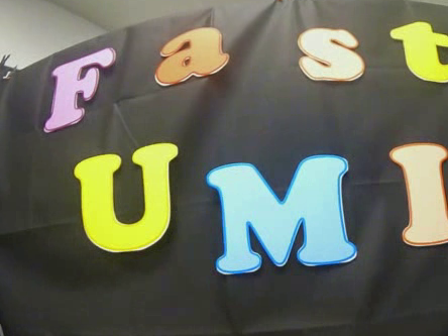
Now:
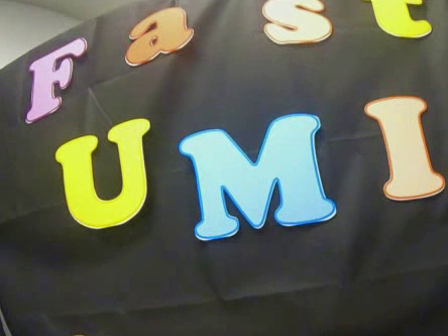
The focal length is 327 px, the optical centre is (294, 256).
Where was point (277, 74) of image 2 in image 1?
[309, 110]
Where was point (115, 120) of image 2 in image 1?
[141, 141]
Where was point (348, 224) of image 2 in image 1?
[367, 266]
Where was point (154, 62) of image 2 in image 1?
[186, 84]
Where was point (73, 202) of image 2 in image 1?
[90, 222]
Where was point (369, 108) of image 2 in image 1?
[395, 153]
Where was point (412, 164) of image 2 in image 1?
[430, 212]
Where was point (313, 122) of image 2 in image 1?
[341, 164]
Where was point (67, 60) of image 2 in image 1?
[93, 69]
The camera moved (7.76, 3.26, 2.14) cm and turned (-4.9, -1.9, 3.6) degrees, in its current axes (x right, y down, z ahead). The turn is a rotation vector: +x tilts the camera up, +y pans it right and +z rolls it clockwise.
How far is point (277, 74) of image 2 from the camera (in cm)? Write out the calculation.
In image 1: (309, 110)
Lens distortion: too large to triangulate
Estimated depth ≈ 70.6 cm
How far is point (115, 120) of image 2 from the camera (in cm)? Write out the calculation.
In image 1: (141, 141)
Lens distortion: too large to triangulate
Estimated depth ≈ 72.0 cm
